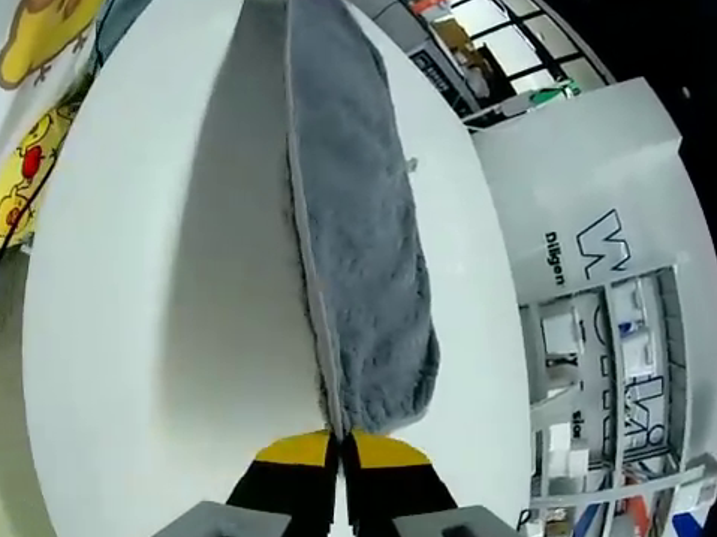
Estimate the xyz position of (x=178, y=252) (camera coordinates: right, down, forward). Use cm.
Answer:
(-11.1, -1.1, 17.2)

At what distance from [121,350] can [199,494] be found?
95mm

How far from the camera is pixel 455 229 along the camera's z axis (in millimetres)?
595

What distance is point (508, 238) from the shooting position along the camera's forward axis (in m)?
2.475

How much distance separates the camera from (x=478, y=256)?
2.240 feet

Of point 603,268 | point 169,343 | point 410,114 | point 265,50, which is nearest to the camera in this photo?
point 169,343

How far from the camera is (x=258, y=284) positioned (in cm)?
21.3

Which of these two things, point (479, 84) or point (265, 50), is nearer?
point (265, 50)

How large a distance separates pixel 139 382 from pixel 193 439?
46mm

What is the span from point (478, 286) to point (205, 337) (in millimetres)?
560

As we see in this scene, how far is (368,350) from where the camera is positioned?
0.882 ft

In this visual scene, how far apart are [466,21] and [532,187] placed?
123.21 inches

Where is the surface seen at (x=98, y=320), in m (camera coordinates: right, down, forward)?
(-0.136, 0.026, 0.122)

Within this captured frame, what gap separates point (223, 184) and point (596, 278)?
2702 millimetres

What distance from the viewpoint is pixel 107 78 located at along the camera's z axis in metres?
0.142

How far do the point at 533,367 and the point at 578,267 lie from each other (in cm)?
92.6

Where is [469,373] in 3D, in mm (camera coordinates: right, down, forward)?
(183, 170, 475)

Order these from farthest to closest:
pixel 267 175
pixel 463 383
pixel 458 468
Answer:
1. pixel 463 383
2. pixel 458 468
3. pixel 267 175

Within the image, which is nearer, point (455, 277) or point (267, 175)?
point (267, 175)

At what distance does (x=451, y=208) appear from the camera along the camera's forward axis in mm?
612

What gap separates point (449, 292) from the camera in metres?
0.487

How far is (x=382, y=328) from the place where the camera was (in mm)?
296

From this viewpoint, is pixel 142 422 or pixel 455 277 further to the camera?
pixel 455 277
